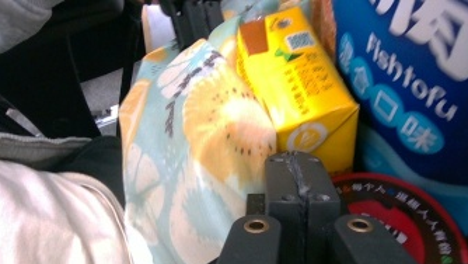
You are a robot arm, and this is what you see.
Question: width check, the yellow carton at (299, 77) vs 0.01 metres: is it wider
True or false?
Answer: true

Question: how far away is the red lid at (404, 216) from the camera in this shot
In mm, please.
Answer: 107 millimetres

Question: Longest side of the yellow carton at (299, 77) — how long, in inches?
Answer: 2.9 inches

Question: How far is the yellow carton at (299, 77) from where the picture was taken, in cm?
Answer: 10.7 centimetres

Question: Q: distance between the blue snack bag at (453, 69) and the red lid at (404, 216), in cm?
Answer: 5.2 centimetres

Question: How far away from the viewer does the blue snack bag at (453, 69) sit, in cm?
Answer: 7.7 centimetres

